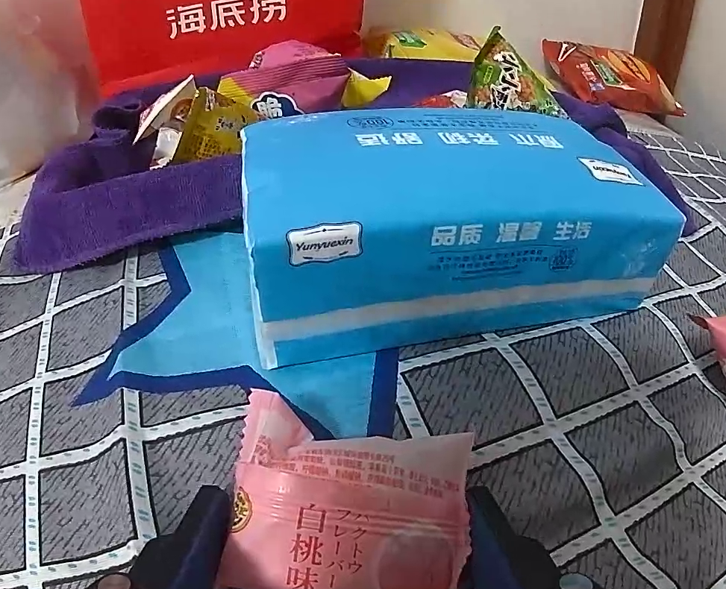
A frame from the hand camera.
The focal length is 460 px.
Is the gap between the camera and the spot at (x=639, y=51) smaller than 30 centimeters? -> no
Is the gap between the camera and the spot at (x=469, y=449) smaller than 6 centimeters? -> no
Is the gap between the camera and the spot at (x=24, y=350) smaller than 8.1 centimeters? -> no
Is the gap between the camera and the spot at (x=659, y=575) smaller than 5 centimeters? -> no
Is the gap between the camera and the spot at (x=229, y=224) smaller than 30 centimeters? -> yes
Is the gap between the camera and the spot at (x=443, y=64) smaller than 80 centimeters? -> yes
